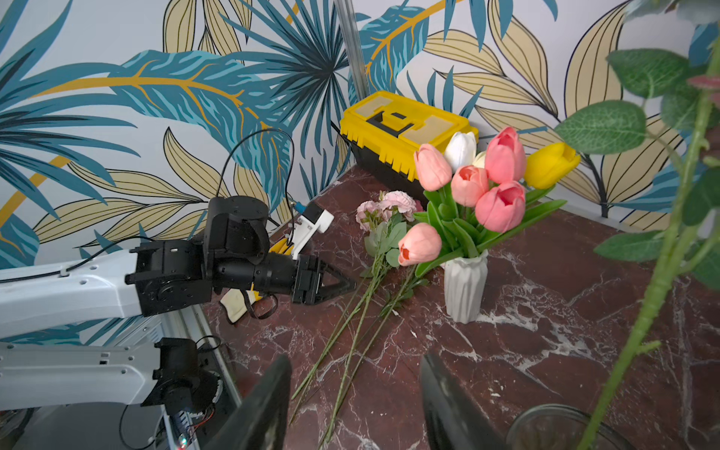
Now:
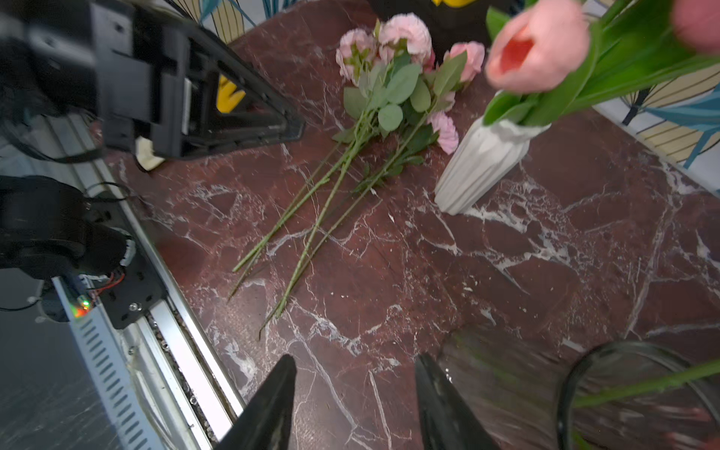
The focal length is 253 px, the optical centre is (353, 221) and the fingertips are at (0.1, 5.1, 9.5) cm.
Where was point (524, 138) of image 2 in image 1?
[474, 264]
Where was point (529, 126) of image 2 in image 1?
[472, 257]
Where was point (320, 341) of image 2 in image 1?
out of view
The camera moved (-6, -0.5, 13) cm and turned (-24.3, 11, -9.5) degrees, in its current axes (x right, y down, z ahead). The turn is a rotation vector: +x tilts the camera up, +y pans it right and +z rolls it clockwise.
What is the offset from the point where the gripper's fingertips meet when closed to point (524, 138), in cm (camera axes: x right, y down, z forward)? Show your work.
Same point in image 1: (474, 264)
Lens distortion: small
With the camera's turn undone = (474, 264) rotated by (24.3, -11, 9.5) degrees = (419, 170)
Disparity in x = 419 - 524 = -105 px
Pixels from centre = 419 - 353 = 66 px
Depth = (focal length * move right - pixels from centre * move ahead) / disparity = (253 * (-6) - 66 * 13) / (-105) = (-1518 - 858) / (-105) = -2376 / (-105) = 22.6 cm
Right of the camera ≈ 15.2 cm
Down from the camera ≈ -6.9 cm
Offset = (right, down, depth) - fingertips = (15.2, -6.9, 22.6) - (0.1, 5.1, 9.5) = (15.1, -12.0, 13.1) cm
Is that point where the fingertips would close? no
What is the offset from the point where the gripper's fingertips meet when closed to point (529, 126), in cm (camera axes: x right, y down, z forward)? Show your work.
Same point in image 1: (472, 257)
Lens distortion: small
With the camera's turn undone = (472, 257) rotated by (24.3, -11, 9.5) degrees = (420, 164)
Disparity in x = 420 - 529 = -109 px
Pixels from centre = 420 - 353 = 67 px
Depth = (focal length * move right - pixels from centre * move ahead) / disparity = (253 * (-6) - 67 * 13) / (-109) = (-1518 - 871) / (-109) = -2389 / (-109) = 21.9 cm
Right of the camera ≈ 15.2 cm
Down from the camera ≈ -7.7 cm
Offset = (right, down, depth) - fingertips = (15.2, -7.7, 21.9) - (0.1, 5.1, 9.5) = (15.1, -12.8, 12.4) cm
Is that point where the fingertips would close? no
